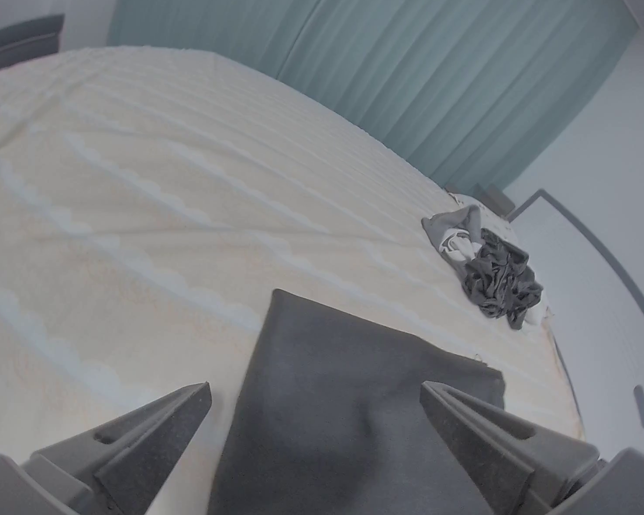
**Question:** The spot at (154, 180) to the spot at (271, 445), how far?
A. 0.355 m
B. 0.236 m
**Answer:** B. 0.236 m

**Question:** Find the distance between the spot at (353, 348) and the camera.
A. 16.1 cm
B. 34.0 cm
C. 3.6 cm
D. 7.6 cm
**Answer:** A. 16.1 cm

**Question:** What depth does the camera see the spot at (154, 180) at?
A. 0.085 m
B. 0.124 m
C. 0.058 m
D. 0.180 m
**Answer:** D. 0.180 m

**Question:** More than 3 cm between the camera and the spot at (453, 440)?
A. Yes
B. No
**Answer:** A. Yes

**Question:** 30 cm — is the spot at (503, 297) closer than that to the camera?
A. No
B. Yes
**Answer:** A. No

